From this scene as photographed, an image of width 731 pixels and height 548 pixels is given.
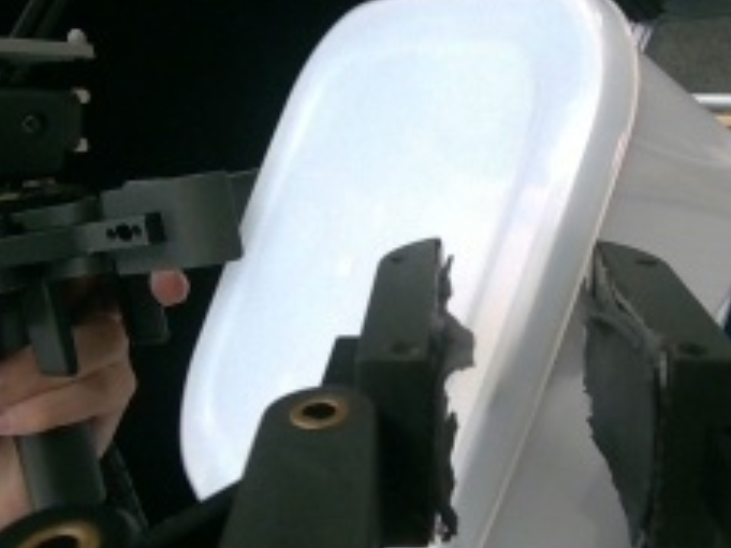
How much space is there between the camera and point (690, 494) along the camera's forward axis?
0.069 m

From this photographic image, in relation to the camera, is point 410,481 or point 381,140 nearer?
point 410,481

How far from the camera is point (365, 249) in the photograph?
0.164 metres

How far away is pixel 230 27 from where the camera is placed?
3.944ft

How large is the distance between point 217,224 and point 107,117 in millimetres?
1053

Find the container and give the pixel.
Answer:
[455,243]

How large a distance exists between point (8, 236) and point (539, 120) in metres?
0.164

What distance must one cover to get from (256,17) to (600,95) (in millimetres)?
1212

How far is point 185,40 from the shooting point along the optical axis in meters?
1.173

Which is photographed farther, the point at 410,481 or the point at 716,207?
the point at 716,207

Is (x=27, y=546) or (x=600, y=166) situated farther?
(x=600, y=166)

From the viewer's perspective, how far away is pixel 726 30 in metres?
1.410

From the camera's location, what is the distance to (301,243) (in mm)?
187

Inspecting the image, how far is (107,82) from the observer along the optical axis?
1.138 metres

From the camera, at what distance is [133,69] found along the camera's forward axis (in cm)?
115.1

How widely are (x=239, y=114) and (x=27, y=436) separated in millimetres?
1044

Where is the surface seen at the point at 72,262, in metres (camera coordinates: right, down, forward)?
(-0.083, -0.003, 0.215)

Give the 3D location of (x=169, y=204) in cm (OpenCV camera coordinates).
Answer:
(-5.0, -1.8, 19.1)
